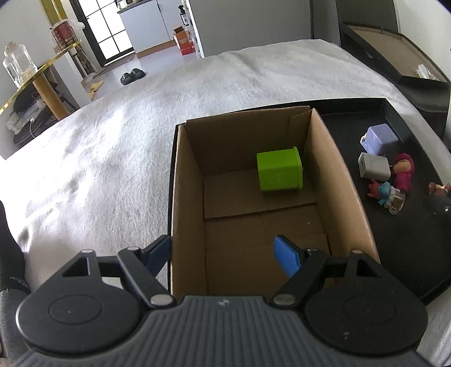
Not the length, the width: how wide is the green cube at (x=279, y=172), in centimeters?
4.6 cm

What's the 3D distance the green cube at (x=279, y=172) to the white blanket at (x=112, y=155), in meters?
0.317 m

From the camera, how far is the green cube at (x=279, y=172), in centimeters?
20.8 cm

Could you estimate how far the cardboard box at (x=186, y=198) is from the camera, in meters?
0.180 m

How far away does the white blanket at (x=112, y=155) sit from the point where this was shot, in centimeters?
36.6 cm

